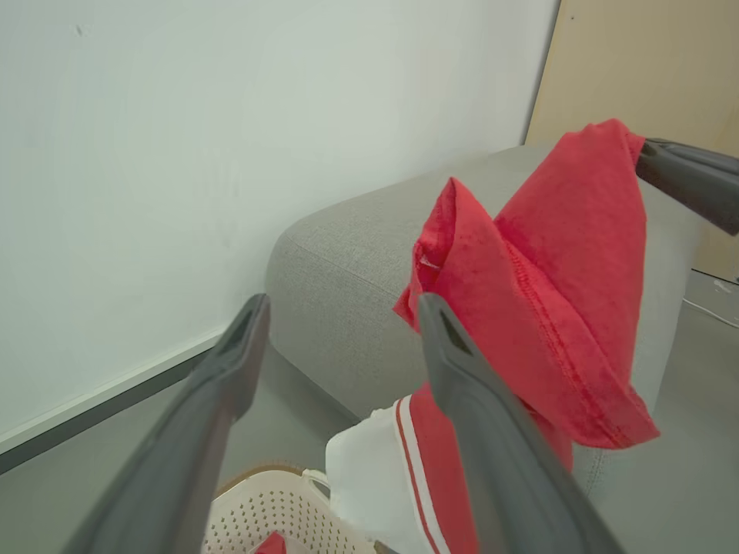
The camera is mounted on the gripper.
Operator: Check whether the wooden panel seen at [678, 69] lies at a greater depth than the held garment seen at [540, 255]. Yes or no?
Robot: yes
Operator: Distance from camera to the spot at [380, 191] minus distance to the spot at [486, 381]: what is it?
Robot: It's 669 mm deeper.
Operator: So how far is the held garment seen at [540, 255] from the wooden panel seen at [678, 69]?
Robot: About 1255 mm, straight-line.
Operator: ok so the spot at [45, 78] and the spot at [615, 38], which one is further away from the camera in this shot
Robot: I think the spot at [615, 38].
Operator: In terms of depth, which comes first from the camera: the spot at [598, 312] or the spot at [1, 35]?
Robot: Pretty sure it's the spot at [598, 312].
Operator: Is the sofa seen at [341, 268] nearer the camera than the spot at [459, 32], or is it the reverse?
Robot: It looks like the sofa seen at [341, 268] is nearer.
